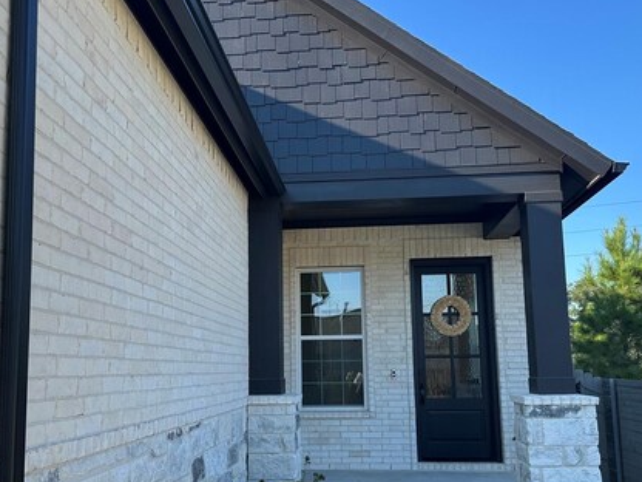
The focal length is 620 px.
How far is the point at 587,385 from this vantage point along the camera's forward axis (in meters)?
8.23

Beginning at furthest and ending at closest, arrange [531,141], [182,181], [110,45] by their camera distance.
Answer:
[531,141]
[182,181]
[110,45]

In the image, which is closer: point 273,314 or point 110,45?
point 110,45

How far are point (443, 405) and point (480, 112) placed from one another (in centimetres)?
348

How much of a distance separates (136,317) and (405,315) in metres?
4.89

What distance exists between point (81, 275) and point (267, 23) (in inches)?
183

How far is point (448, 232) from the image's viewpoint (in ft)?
25.0

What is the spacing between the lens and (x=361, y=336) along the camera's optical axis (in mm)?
7521

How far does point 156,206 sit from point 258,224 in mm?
2800

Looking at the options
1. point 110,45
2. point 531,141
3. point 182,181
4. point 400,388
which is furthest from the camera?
point 400,388

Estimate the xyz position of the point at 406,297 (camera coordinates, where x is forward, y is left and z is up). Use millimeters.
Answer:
(7482, -1025, -681)

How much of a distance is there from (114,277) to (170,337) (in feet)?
2.97

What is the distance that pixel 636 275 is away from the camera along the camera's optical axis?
10.2 metres

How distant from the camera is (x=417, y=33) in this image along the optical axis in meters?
5.95

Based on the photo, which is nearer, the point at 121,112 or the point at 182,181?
the point at 121,112

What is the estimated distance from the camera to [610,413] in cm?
745

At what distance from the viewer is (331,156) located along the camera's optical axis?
6.06 metres

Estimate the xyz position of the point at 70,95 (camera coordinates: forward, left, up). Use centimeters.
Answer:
(237, 95, 55)

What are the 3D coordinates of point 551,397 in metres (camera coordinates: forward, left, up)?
(5.34, -1.98, -1.35)

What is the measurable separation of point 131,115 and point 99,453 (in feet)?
5.18

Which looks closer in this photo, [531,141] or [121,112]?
[121,112]

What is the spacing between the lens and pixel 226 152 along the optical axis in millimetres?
4962

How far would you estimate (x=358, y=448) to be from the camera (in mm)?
7223
